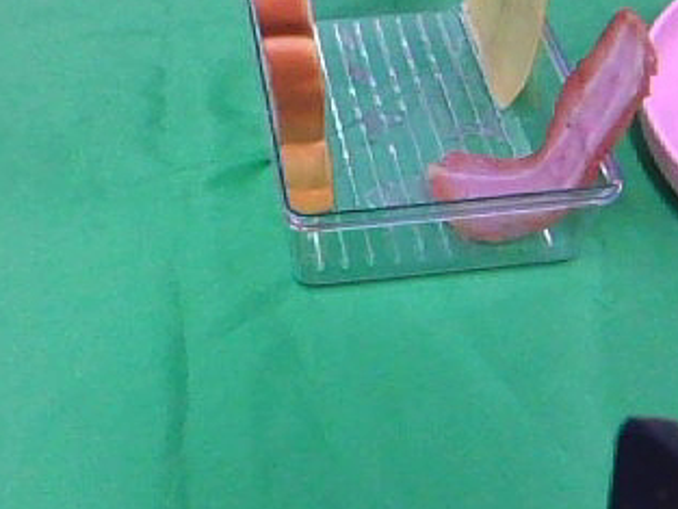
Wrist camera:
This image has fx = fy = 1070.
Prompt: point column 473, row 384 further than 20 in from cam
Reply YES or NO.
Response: NO.

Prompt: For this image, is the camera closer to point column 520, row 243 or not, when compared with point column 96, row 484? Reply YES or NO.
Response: NO.

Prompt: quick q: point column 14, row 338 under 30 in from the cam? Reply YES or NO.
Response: YES.

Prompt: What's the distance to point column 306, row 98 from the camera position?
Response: 16.2 in.

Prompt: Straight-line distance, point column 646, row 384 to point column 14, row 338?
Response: 9.8 in.

